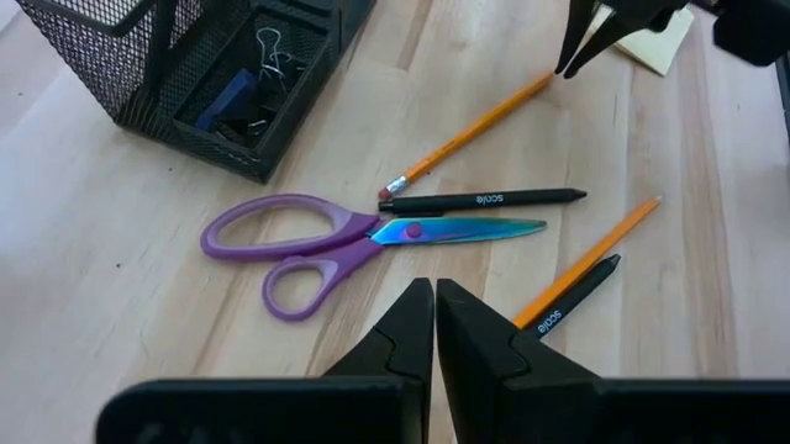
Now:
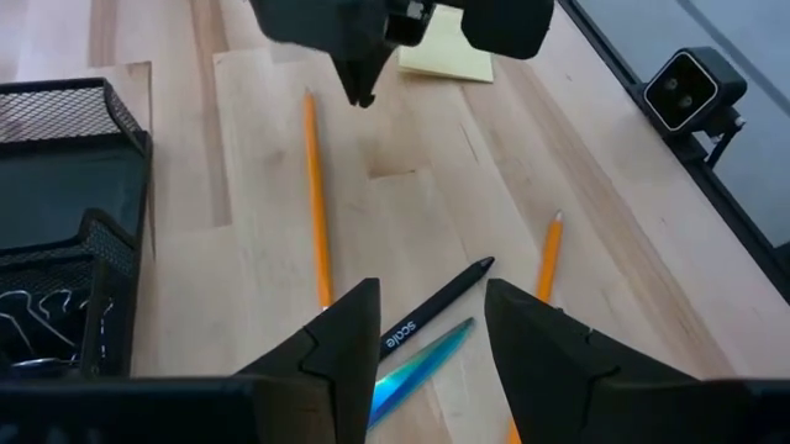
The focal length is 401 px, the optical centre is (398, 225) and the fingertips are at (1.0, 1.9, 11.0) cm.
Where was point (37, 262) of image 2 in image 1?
[295, 19]
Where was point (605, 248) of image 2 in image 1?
[683, 242]
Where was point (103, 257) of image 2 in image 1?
[329, 39]
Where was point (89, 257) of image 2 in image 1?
[324, 32]
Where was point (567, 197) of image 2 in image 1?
[673, 191]
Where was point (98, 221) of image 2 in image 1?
[338, 11]
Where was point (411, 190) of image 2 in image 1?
[550, 118]
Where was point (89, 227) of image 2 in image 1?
[334, 10]
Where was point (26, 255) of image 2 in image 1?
[293, 10]
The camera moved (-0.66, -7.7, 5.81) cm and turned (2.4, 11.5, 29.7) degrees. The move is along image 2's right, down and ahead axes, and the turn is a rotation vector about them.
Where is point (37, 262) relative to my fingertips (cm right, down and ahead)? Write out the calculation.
Same point in image 1: (295, 19)
Lens distortion: small
With the camera's turn undone = (295, 19) rotated by (-2.4, -11.5, -29.7) degrees = (114, 125)
Disparity in y = 125 - 262 = -137 px
Pixels from centre = 125 - 225 = -100 px
Depth = (focal length * move down - pixels from centre * move ahead) / disparity = (401 * (-7.7) - (-100) * 5.81) / (-137) = (-3087.7 - (-581)) / (-137) = -2506.7 / (-137) = 18.3 cm
Right of the camera: about -16.7 cm
Down from the camera: about 1.7 cm
Offset = (right, down, depth) - fingertips = (-16.7, 1.7, 18.3) - (1.0, 1.9, 11.0) = (-17.7, -0.2, 7.3) cm
If I closed now, would that point be between the fingertips? no
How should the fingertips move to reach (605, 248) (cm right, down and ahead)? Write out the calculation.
Same point in image 1: (683, 242)
Lens distortion: small
With the camera's turn undone = (683, 242) rotated by (-2.4, -11.5, -29.7) degrees = (557, 147)
Disparity in y = 147 - 248 = -101 px
Pixels from centre = 147 - 225 = -78 px
Depth = (focal length * move down - pixels from centre * move ahead) / disparity = (401 * (-7.7) - (-78) * 5.81) / (-101) = (-3087.7 - (-453.18)) / (-101) = -2634.52 / (-101) = 26.1 cm
Right of the camera = (x - centre x) * depth / focal length = (605 - 398) * 26.1 / 401 = 13.5 cm
Down from the camera = (y - centre y) * depth / focal length = (248 - 225) * 26.1 / 401 = 1.5 cm
Offset = (right, down, depth) - fingertips = (13.5, 1.5, 26.1) - (1.0, 1.9, 11.0) = (12.5, -0.4, 15.1) cm
If I closed now, would that point be between the fingertips? no
